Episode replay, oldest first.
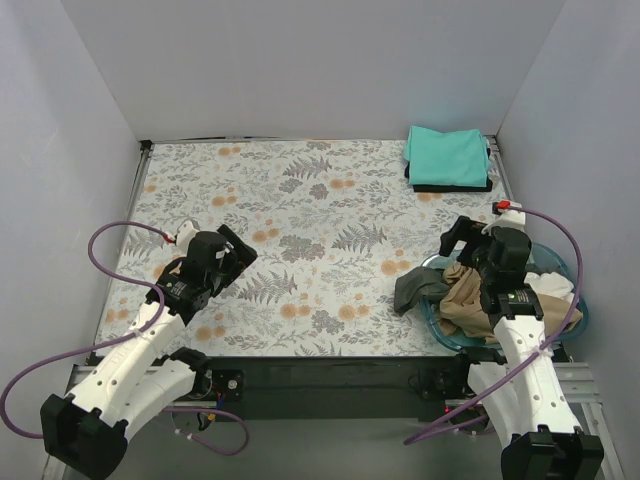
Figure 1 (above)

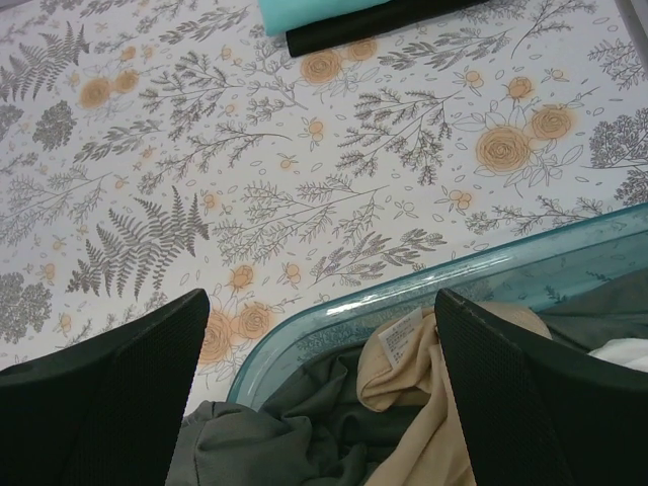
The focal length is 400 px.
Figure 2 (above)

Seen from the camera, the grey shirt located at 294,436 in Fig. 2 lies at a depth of 0.199 meters.
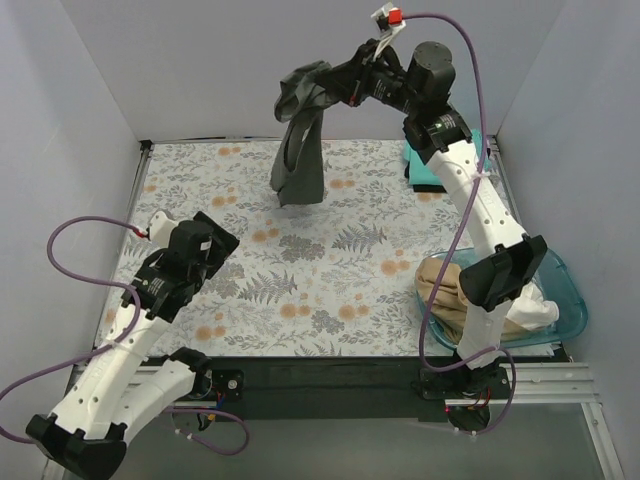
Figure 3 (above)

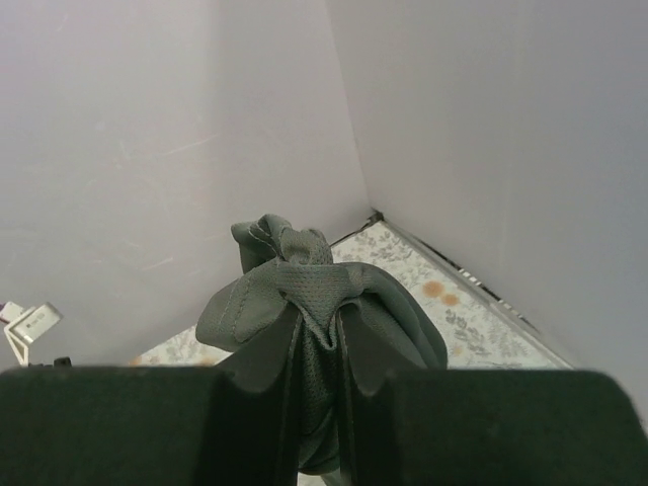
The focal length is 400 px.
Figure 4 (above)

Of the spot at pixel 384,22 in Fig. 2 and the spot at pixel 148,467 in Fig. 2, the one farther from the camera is the spot at pixel 384,22 in Fig. 2.
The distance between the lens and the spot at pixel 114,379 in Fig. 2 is 0.084 meters.
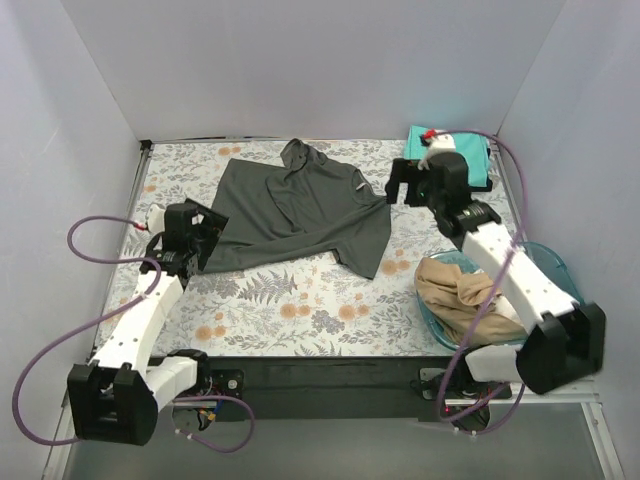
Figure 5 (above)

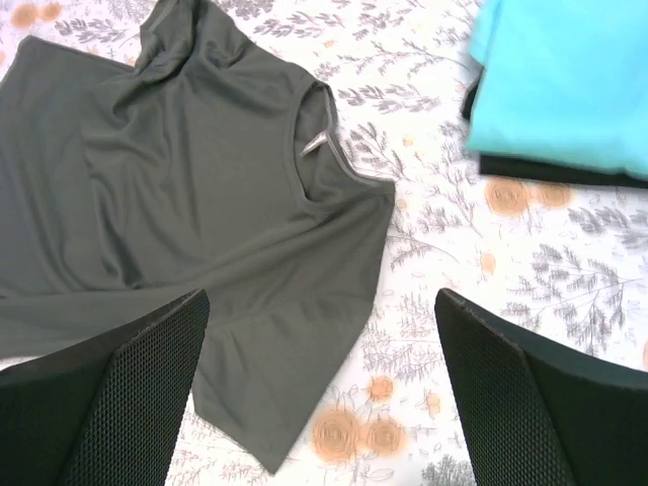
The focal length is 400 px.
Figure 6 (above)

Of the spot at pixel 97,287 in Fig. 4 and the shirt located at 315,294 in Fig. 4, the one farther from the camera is the spot at pixel 97,287 in Fig. 4.
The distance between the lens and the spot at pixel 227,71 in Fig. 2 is 0.398 meters.
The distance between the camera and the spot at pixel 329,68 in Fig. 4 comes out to 0.743 meters.
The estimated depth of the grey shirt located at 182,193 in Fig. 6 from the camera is 0.422 meters.
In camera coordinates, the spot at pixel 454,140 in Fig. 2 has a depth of 0.319 meters.
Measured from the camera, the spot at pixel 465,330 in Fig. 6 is 0.118 meters away.
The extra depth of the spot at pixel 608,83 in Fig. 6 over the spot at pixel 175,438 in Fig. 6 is 0.205 meters.
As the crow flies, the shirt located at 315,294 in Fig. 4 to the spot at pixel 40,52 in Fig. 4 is 0.614 meters.
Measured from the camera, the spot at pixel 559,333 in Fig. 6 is 0.331 meters away.
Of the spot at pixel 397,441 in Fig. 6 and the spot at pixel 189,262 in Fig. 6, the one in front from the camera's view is the spot at pixel 397,441 in Fig. 6.
